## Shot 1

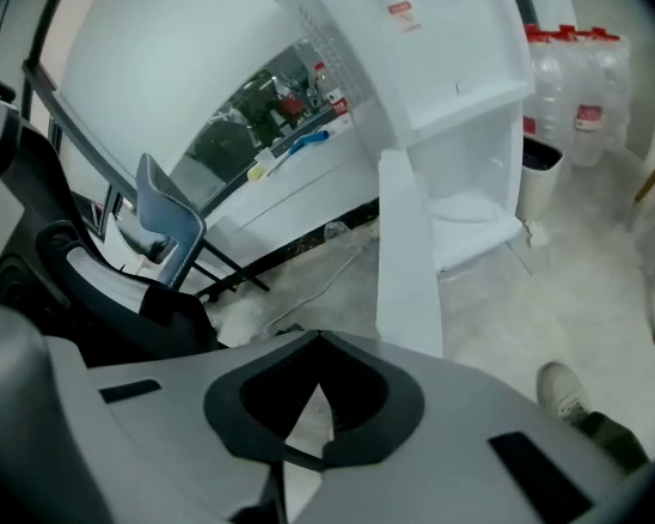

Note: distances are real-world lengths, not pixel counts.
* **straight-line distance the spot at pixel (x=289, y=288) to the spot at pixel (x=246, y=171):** 25.7 inches.
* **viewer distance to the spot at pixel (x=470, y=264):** 17.4 inches.
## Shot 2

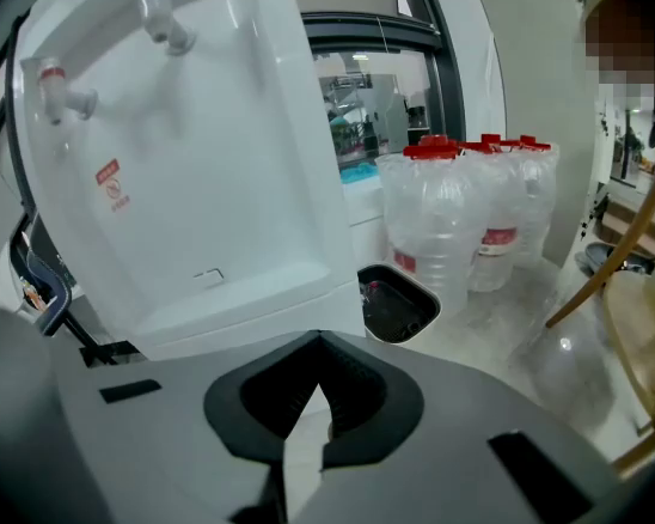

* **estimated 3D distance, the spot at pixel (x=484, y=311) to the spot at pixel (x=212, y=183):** 29.7 inches.
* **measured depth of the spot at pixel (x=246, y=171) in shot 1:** 33.0 inches.
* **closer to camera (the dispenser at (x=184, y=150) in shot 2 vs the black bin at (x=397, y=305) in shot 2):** The dispenser.
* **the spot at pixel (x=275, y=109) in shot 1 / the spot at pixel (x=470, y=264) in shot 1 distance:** 44.8 inches.
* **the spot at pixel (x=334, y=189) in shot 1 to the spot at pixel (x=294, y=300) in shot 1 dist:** 18.9 inches.
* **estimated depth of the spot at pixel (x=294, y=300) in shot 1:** 29.7 inches.
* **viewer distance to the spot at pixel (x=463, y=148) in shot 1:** 13.4 inches.
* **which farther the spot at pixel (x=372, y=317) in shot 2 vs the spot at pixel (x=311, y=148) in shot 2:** The spot at pixel (x=372, y=317) in shot 2.
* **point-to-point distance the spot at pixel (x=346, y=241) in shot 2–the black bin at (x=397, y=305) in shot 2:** 14.8 inches.
